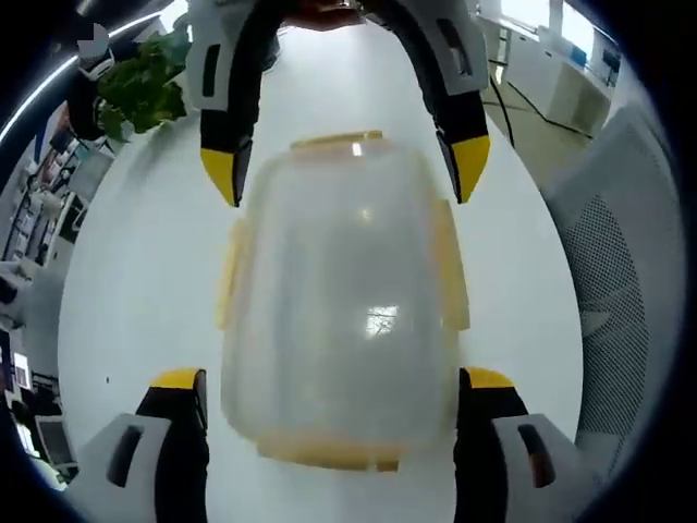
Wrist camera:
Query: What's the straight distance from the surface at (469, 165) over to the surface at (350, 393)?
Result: ~16.3 centimeters.
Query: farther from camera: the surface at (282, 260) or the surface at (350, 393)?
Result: The surface at (282, 260).
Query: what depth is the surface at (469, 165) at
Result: ~9.2 centimeters.
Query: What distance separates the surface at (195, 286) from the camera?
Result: ~20.5 centimeters.
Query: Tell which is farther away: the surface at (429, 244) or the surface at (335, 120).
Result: The surface at (335, 120).
